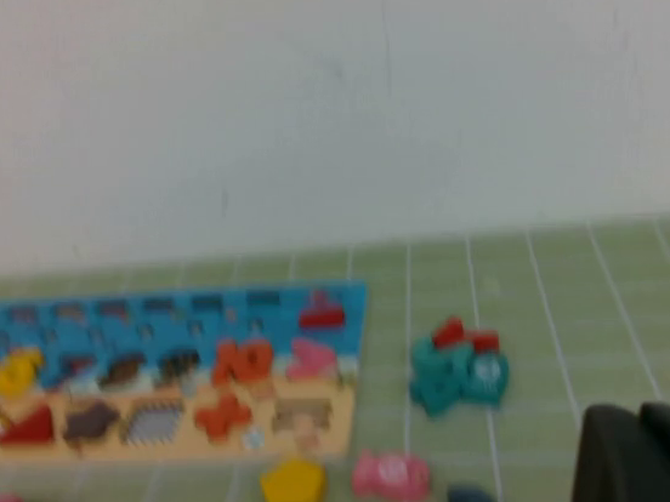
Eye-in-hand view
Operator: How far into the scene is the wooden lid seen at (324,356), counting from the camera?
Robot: I don't see a wooden lid.
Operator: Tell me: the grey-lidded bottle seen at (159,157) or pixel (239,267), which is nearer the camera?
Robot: I can't tell, because I don't see any grey-lidded bottle.
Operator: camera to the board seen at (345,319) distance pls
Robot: 49.2 centimetres
